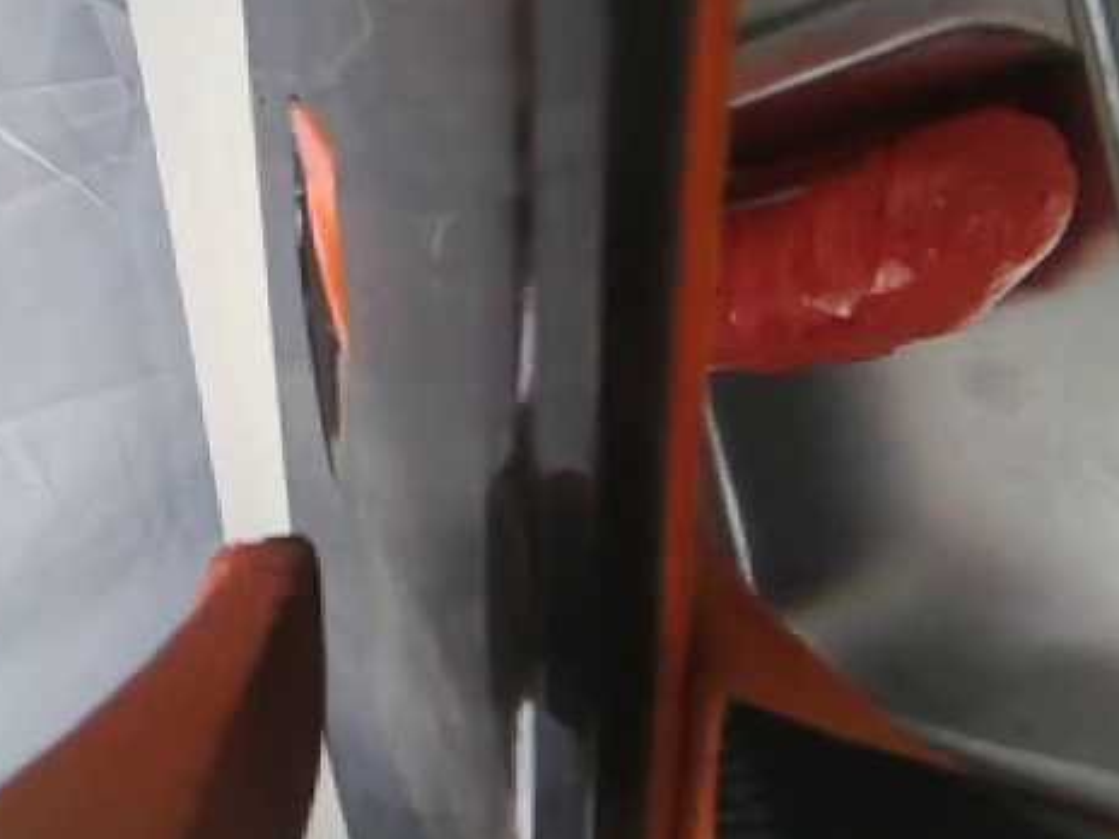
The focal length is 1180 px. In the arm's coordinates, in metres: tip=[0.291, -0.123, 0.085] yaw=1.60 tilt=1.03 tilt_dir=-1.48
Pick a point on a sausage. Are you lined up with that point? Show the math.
Sausage: pixel (895, 249)
Spot straight below the gripper: (1117, 380)
Gap right in the picture ~ -0.019 m
Gap up in the picture ~ 0.019 m
Picture right, in the arm's axes = (cos(yaw), sin(yaw)) = (cos(1.60), sin(1.60)) = (-0.029, 1.000)
Picture up, in the arm's axes = (-sin(yaw), cos(yaw)) = (-1.000, -0.029)
Move = gap right * picture right + gap up * picture up = -0.019 * (-0.029, 1.000) + 0.019 * (-1.000, -0.029) = (-0.018, -0.020) m
New position = tip + move = (0.291, -0.123) + (-0.018, -0.020) = (0.273, -0.143) m
Length of the move = sqrt((-0.018)**2 + (-0.020)**2) = 0.027 m
Lined up (within 0.02 m)? 0.027 >= 0.02, so no
